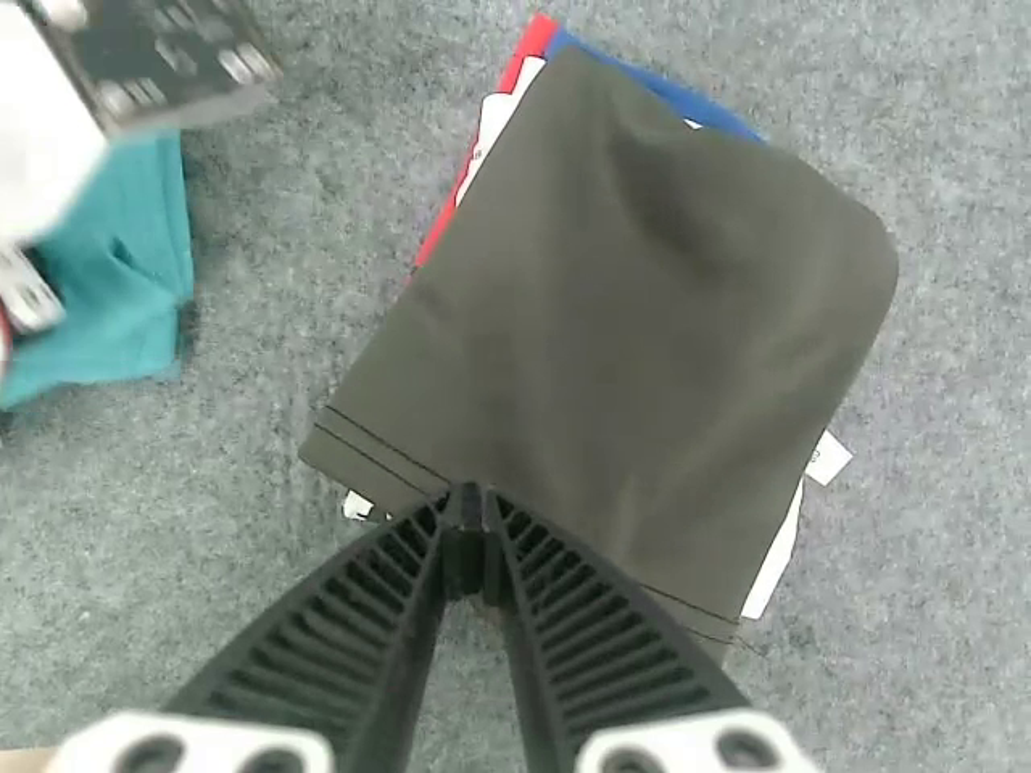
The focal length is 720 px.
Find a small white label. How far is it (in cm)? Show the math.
Location: (828, 459)
Opposite edges: (810, 476), (840, 443)
Apparent size = √((840 - 810)² + (476 - 443)²) = 45 px
True size ≈ 1.5 cm
Distance = focal length · true size / apparent size = 720 · 1.5 / 45 = 24.0 cm
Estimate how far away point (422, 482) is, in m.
0.23
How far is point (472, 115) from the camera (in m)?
0.29
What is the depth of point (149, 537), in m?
0.26
